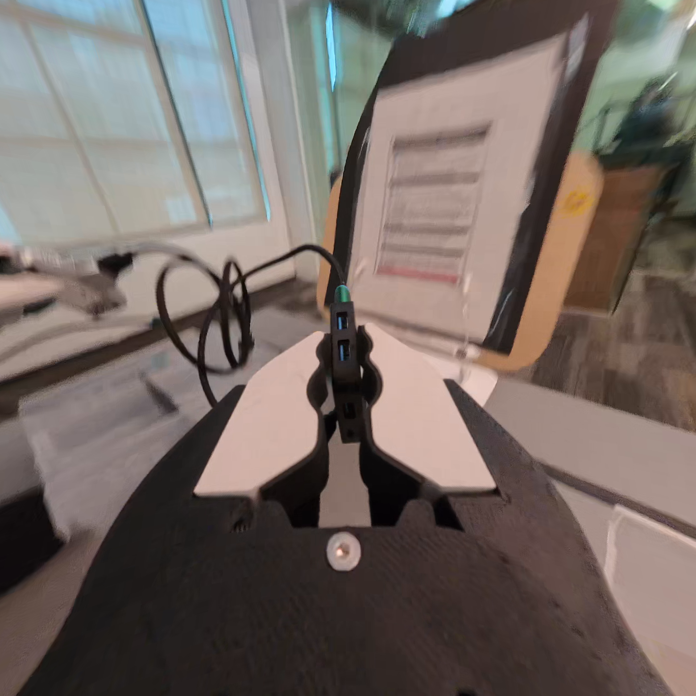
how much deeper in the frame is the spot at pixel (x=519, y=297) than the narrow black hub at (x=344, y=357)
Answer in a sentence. Subtracting the depth of the narrow black hub at (x=344, y=357) from that of the spot at pixel (x=519, y=297) gives 0.19 meters.
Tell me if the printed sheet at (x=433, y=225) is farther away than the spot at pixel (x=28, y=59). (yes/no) No.
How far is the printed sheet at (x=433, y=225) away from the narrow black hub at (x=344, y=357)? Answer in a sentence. The 3D distance between the printed sheet at (x=433, y=225) and the narrow black hub at (x=344, y=357) comes to 0.31 meters.
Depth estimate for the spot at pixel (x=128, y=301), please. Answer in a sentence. The spot at pixel (x=128, y=301) sits 2.46 meters from the camera.
